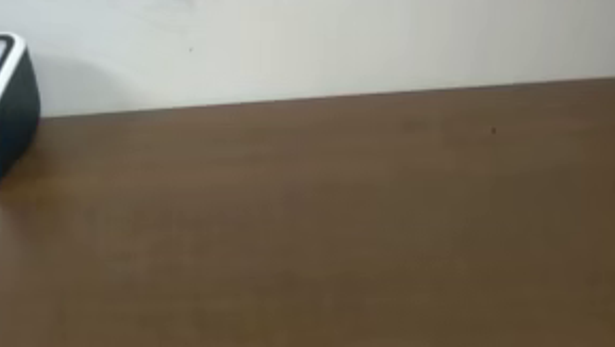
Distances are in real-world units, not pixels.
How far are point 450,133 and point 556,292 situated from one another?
20.0 centimetres

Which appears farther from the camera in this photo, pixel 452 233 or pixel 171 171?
pixel 171 171

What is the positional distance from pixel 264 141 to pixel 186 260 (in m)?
0.17

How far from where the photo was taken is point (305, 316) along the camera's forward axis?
373 millimetres

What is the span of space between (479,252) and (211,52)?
308 mm

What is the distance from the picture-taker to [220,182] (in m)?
0.51

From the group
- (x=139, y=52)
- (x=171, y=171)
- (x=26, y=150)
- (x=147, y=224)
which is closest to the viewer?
(x=147, y=224)

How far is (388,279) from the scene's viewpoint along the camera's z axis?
396 mm

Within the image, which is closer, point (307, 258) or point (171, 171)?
point (307, 258)

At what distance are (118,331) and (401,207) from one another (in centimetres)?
20.1

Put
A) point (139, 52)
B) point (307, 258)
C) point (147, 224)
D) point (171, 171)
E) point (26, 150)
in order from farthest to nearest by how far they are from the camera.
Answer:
point (139, 52) > point (26, 150) > point (171, 171) > point (147, 224) > point (307, 258)

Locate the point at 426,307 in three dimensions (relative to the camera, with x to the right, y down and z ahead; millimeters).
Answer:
(62, 71, 375)

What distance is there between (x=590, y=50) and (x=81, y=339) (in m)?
0.49

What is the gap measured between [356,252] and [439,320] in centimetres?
7.4

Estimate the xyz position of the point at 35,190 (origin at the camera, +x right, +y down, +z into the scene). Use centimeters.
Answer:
(-20.9, 1.3, 51.0)

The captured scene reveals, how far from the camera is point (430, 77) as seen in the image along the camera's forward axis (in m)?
0.63

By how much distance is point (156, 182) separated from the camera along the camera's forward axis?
51.1 centimetres

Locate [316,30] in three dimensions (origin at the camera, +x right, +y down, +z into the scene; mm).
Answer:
(6, -123, 604)

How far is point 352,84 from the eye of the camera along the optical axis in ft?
2.06

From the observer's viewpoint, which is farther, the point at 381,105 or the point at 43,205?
the point at 381,105

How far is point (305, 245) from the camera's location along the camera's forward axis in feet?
1.41

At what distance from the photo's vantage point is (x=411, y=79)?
24.81 inches

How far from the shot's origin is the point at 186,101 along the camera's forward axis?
62.9 cm
